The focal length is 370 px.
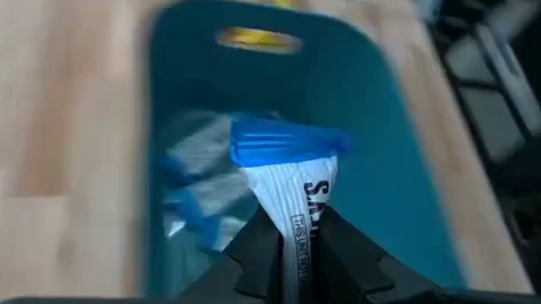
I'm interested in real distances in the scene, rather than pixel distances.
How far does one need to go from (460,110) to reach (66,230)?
470 mm

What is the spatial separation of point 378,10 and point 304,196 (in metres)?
0.508

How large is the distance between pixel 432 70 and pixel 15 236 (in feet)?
1.660

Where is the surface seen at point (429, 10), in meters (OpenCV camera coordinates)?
(0.234, -0.208, 0.557)

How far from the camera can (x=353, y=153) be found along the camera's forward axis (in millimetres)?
320

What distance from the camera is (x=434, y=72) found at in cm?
50.8

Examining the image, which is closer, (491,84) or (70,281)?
(70,281)

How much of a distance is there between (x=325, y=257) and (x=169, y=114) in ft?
0.875

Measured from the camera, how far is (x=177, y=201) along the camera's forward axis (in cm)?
30.1

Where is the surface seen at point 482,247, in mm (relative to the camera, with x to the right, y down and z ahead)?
(224, 102, 394)

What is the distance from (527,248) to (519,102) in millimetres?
1720

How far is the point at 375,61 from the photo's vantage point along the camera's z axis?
0.966ft

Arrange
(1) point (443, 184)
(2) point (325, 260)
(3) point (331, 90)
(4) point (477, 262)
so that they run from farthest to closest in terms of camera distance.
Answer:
(1) point (443, 184)
(4) point (477, 262)
(3) point (331, 90)
(2) point (325, 260)

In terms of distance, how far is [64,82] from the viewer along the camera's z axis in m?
0.322

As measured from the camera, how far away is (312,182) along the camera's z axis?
9.2cm

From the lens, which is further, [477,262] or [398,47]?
[398,47]

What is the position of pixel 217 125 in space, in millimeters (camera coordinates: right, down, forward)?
(-49, -25, 343)

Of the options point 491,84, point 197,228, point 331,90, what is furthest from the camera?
point 491,84

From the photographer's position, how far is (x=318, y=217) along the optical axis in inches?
3.58

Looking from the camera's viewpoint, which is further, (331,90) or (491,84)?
(491,84)

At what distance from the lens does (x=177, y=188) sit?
0.305 meters

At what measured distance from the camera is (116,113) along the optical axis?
1.066ft
